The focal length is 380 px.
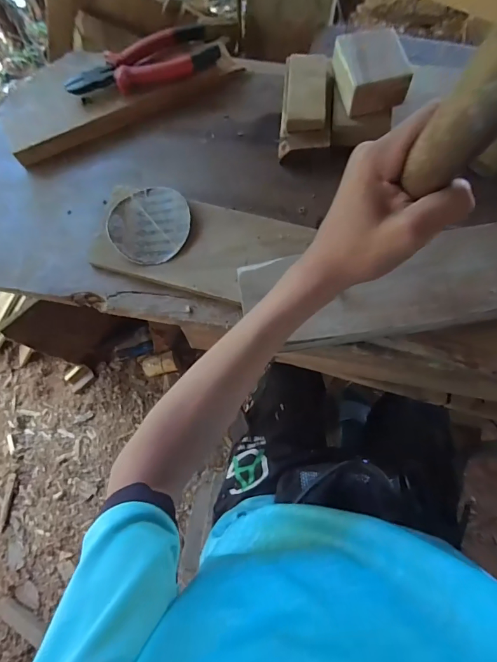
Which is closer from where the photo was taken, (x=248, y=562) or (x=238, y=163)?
(x=248, y=562)

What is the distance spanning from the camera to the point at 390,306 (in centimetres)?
34.9

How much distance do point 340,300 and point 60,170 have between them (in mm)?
382

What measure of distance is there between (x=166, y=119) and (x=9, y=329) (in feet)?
1.824

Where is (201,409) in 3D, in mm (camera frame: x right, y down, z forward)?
(-32, 53, 259)

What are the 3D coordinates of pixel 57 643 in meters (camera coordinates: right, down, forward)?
(-0.093, 0.152, 0.186)

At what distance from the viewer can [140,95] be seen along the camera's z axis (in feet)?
1.553

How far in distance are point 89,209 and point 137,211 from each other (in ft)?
0.233

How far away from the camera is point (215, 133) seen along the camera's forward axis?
0.478 m

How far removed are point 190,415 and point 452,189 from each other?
201 millimetres

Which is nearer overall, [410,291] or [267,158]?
[410,291]

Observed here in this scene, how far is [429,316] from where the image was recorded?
34.6cm

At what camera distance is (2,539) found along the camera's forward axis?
43.47 inches

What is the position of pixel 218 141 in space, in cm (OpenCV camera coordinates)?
(-3.7, -23.3, 47.1)

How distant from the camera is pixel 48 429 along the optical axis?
47.17 inches

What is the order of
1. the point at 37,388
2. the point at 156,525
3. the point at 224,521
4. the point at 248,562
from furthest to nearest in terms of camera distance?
the point at 37,388
the point at 224,521
the point at 248,562
the point at 156,525

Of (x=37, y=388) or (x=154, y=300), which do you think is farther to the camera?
(x=37, y=388)

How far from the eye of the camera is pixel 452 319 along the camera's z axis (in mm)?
343

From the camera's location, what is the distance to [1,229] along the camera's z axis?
1.473 feet

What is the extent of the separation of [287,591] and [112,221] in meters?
0.379

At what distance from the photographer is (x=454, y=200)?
7.52 inches

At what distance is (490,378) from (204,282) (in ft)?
0.980

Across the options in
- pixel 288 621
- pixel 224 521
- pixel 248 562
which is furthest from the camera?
pixel 224 521
